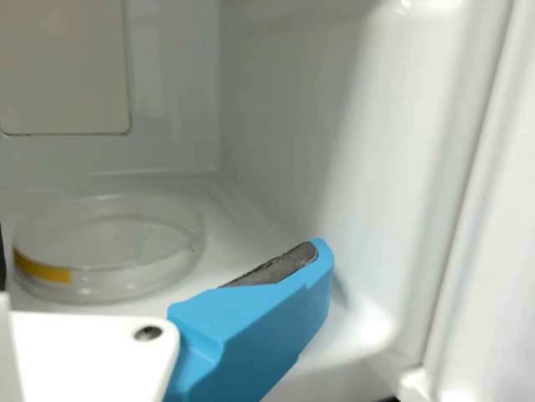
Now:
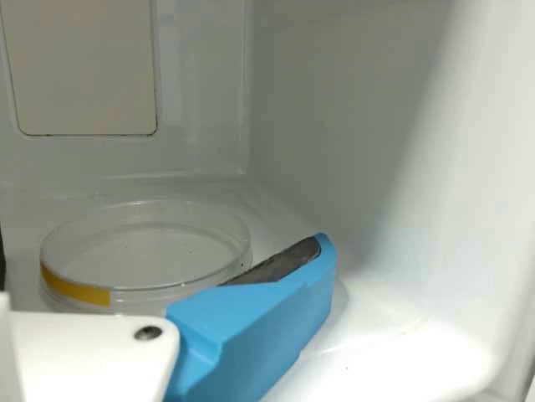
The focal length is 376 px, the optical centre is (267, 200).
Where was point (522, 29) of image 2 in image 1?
[408, 44]
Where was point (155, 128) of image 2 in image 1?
[129, 127]
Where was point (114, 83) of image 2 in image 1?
[88, 85]
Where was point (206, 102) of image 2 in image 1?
[176, 103]
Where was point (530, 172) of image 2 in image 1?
[414, 162]
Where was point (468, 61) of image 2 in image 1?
[373, 71]
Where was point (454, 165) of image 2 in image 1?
[366, 158]
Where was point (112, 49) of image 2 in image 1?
[86, 54]
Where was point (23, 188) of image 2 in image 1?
[4, 184]
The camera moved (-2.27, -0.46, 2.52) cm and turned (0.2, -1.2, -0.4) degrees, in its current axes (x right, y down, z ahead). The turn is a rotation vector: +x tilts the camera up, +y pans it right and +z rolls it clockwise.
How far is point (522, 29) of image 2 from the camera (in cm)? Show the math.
In image 1: (408, 44)
Lens distortion: small
Corrected for the turn = (408, 44) rotated by (-0.2, 1.2, 0.4) degrees = (418, 45)
Parallax in x = 418 - 522 = -104 px
Pixels from centre = 418 - 267 = 151 px
Depth = (focal length * move right - pixels from centre * move ahead) / parallax = (376 * (-2.27) - 151 * 2.52) / (-104) = (-853.52 - 380.52) / (-104) = -1234.04 / (-104) = 11.9 cm
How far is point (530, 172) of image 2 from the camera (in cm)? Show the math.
In image 1: (414, 162)
Lens distortion: small
Corrected for the turn = (414, 162) rotated by (-0.2, 1.2, 0.4) degrees = (423, 164)
Parallax in x = 423 - 530 = -107 px
Pixels from centre = 423 - 267 = 156 px
Depth = (focal length * move right - pixels from centre * move ahead) / parallax = (376 * (-2.27) - 156 * 2.52) / (-107) = (-853.52 - 393.12) / (-107) = -1246.64 / (-107) = 11.7 cm
